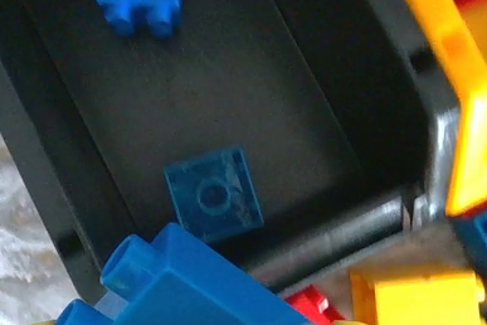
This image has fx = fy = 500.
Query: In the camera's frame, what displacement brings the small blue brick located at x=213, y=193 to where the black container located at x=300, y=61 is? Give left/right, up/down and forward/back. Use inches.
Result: right: 2, up: 2, forward: 1
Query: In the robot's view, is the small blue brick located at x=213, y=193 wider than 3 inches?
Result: No.
